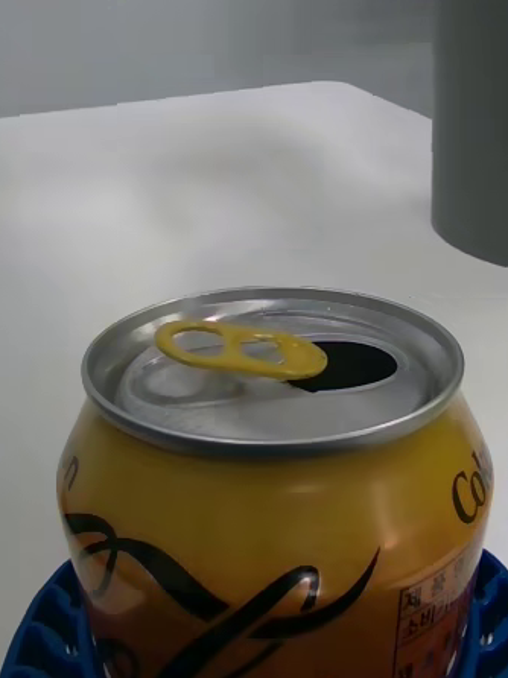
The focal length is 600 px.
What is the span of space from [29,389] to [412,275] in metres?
0.242

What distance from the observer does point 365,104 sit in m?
0.804

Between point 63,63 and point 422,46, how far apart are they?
0.893 meters

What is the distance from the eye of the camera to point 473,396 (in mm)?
284

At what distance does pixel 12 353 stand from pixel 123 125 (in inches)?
19.61

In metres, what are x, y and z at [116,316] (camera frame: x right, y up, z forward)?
(-0.081, 0.013, 0.357)

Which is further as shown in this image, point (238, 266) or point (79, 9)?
point (79, 9)

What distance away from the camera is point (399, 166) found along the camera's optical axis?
579 mm

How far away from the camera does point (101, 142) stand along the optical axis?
68.4 centimetres

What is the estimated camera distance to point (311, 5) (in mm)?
1427

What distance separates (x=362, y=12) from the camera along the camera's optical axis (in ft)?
4.787

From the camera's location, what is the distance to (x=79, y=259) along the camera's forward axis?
1.403ft

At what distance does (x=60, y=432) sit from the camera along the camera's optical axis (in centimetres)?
27.3

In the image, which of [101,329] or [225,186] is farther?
[225,186]

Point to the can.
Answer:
(273, 546)

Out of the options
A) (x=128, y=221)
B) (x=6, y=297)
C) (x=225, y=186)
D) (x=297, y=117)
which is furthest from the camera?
(x=297, y=117)

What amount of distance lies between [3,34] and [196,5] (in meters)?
0.434

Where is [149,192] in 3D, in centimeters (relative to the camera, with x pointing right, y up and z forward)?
(-9.3, 13.1, 54.1)
